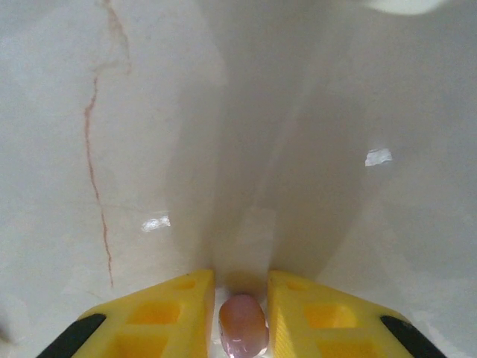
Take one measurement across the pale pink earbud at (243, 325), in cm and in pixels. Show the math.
Real size ≈ 1.4 cm
Opposite edges: (220, 325), (266, 325)
Apparent size = 266 − 220 = 46 px
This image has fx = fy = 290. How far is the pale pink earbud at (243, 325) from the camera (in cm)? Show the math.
Depth = focal length × real size ÷ apparent size = 290 × 1.4 ÷ 46 = 8.8 cm
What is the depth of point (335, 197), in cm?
7.5
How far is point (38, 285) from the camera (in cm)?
10.6
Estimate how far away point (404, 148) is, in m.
0.07
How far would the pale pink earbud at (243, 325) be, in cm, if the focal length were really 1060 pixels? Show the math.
Depth = focal length × real size ÷ apparent size = 1060 × 1.4 ÷ 46 = 32.3 cm
